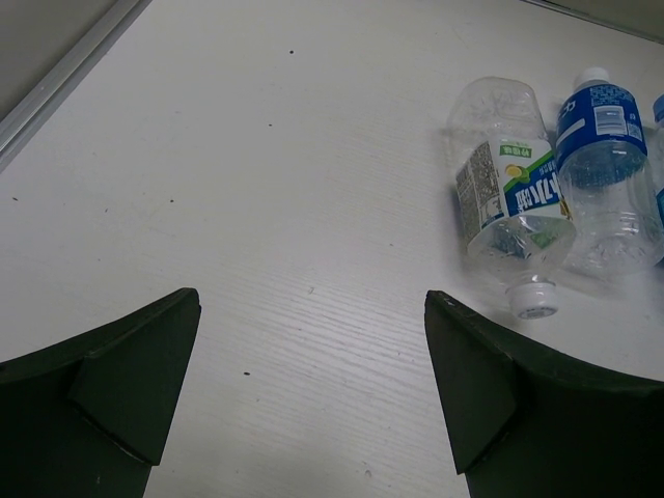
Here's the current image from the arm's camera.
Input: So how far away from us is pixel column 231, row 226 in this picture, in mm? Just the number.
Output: 314
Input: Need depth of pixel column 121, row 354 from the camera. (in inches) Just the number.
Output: 3.8
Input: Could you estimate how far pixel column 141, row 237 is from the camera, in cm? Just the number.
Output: 30.2
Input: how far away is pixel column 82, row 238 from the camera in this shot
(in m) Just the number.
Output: 0.296
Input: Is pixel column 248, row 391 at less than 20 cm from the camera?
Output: No
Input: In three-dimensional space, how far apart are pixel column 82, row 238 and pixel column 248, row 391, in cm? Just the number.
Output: 16.7
